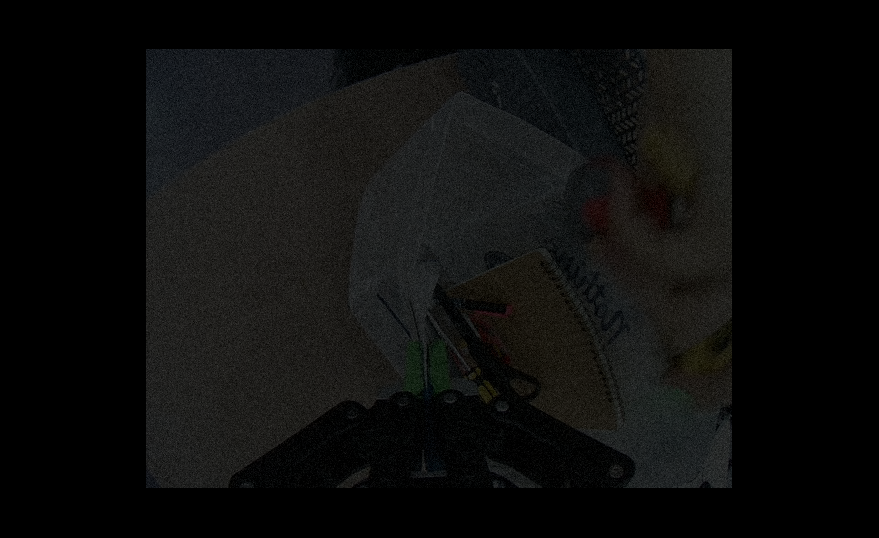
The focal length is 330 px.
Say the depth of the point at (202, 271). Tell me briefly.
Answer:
I'd say 31.3 cm.
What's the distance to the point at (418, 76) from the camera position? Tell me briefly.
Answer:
Around 37.5 cm.
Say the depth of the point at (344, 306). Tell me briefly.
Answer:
Estimated at 35.6 cm.
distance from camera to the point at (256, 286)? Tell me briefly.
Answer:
The depth is 33.1 cm.
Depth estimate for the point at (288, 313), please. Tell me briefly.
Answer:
34.0 cm.
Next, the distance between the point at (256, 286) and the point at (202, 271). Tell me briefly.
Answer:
Estimated: 7.2 cm.
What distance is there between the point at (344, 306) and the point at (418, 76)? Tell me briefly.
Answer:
~29.9 cm
